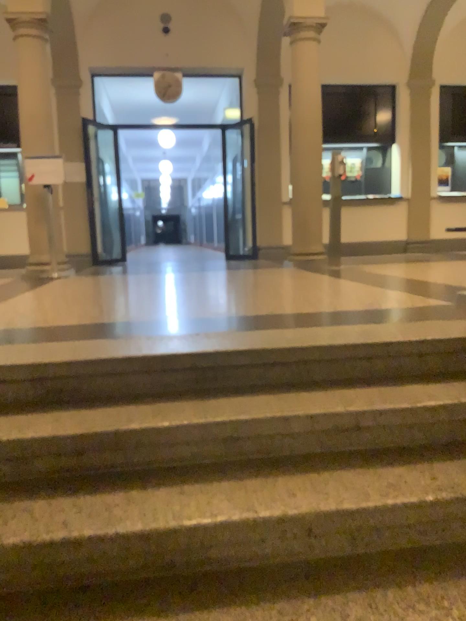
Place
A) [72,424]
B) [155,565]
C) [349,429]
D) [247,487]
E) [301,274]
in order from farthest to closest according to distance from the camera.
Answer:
1. [301,274]
2. [349,429]
3. [72,424]
4. [247,487]
5. [155,565]

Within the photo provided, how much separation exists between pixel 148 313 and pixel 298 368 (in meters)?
1.06

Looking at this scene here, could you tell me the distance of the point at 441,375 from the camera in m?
2.03

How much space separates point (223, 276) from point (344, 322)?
2.26 meters

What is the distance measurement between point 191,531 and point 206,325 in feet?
3.74

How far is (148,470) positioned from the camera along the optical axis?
1.64m

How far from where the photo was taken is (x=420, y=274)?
13.1 feet

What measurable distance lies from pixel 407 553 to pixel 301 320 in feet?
3.78

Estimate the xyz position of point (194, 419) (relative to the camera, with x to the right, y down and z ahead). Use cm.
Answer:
(-12, 37, 168)

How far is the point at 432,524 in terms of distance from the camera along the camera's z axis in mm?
1474

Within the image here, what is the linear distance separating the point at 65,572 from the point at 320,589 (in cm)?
65

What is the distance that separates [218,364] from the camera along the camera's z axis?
1998mm

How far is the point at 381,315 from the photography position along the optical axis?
8.08ft

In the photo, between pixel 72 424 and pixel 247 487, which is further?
pixel 72 424

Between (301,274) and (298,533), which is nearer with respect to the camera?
(298,533)

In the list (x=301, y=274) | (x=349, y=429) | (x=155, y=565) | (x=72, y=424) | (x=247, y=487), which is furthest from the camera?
(x=301, y=274)

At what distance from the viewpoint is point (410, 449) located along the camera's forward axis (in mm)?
1715

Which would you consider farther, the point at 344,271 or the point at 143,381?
the point at 344,271

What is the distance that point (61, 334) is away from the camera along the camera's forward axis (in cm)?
232

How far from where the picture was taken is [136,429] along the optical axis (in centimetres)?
165

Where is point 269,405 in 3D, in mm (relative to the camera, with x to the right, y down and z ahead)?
(126, 340, 1755)

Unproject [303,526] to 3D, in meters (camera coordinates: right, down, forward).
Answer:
(0.19, 0.60, 1.41)

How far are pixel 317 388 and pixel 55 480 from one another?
95cm
